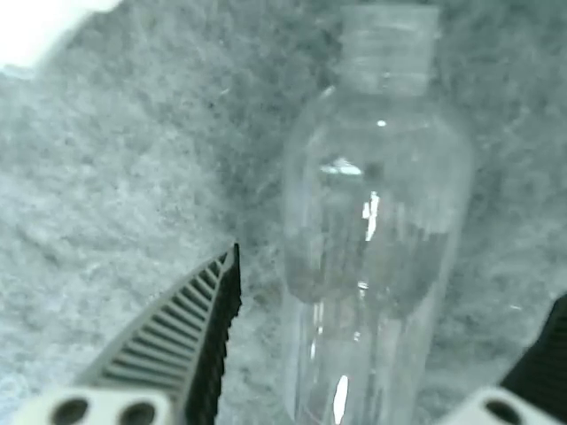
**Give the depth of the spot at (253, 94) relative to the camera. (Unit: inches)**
That's 4.2 in.

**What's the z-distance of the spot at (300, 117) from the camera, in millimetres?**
About 114 mm.

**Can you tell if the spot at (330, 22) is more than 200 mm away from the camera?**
no

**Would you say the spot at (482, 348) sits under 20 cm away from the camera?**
yes

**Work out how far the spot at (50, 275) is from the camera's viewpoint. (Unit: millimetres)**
About 133 mm.

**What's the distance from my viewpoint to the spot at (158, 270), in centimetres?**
Its depth is about 13.4 cm.

